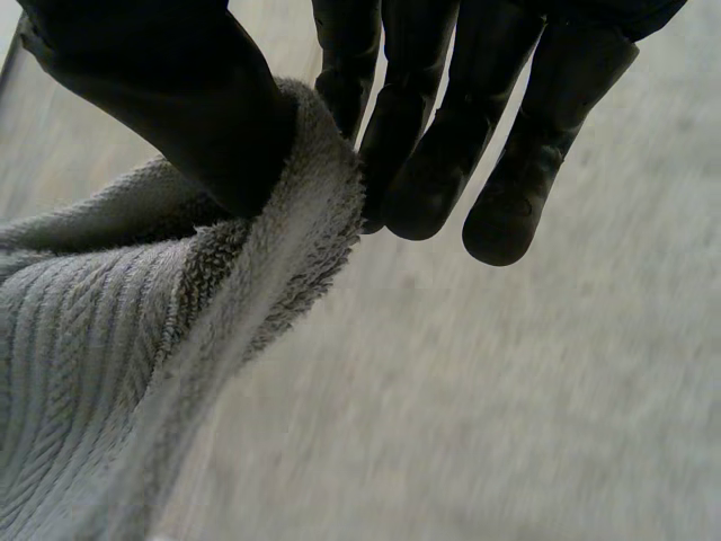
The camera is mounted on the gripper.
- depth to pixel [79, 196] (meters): 0.69
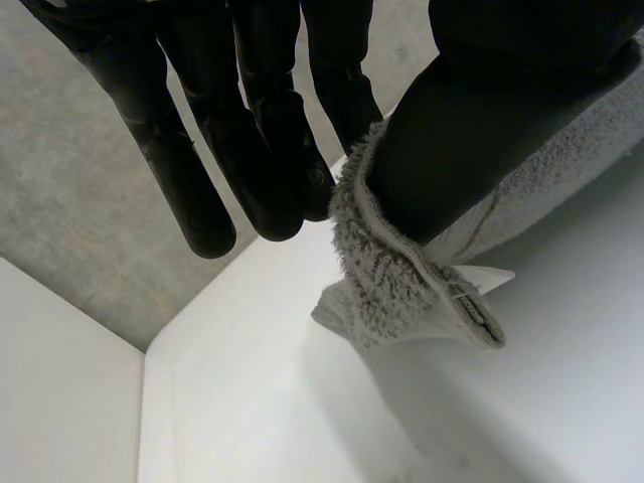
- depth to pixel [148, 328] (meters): 0.75
